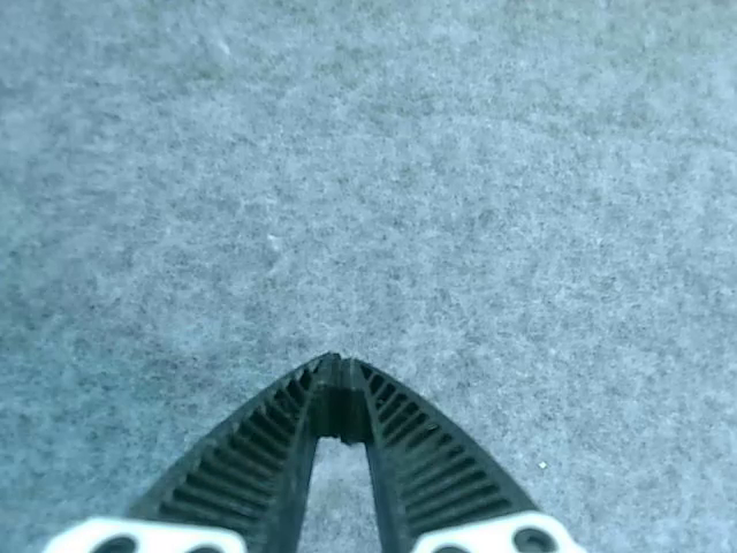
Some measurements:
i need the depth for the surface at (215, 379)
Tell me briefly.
5.7 inches or so.
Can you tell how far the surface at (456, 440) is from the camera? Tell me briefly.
3.8 inches or so.
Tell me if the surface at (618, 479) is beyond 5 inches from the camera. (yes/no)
yes
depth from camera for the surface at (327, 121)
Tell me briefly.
6.7 inches.
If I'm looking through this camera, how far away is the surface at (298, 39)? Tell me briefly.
About 6.9 inches from the camera.
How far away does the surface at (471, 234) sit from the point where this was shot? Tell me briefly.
The surface at (471, 234) sits about 6.7 inches away.
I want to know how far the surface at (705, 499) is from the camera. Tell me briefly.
Roughly 6.5 inches.
